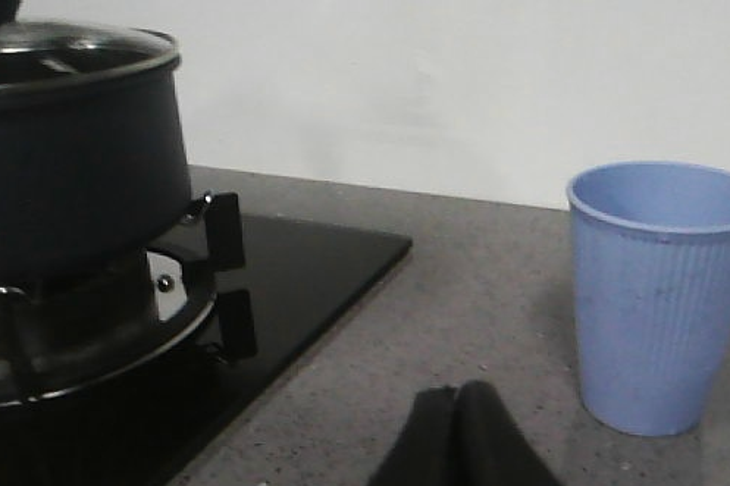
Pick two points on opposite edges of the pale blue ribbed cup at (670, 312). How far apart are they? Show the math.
Real span ~ 12.2 cm
Edges: (670, 162), (670, 433)
Span in the image = 433 - 162 = 271 px
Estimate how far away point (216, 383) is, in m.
0.35
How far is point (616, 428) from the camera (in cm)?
32.4
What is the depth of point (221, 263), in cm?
44.2
